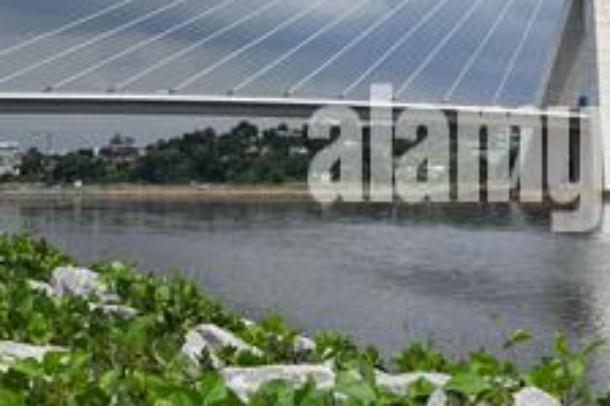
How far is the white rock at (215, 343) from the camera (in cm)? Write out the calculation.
Endpoints: (180, 349), (263, 353)
True size: about 38.7 cm
Size in the image = sqrt((263 - 180)^2 + (353 - 349)^2) = 83 px
Focal length: about 1210 px
Depth = focal length * true size / size in the image = 1210 * 38.7 / 83 = 564.2 cm
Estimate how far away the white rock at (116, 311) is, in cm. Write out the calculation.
Endpoints: (87, 303), (137, 315)
True size: about 26.7 cm
Size in the image = sqrt((137 - 87)^2 + (315 - 303)^2) = 51 px
Depth = focal length * true size / size in the image = 1210 * 26.7 / 51 = 633.5 cm
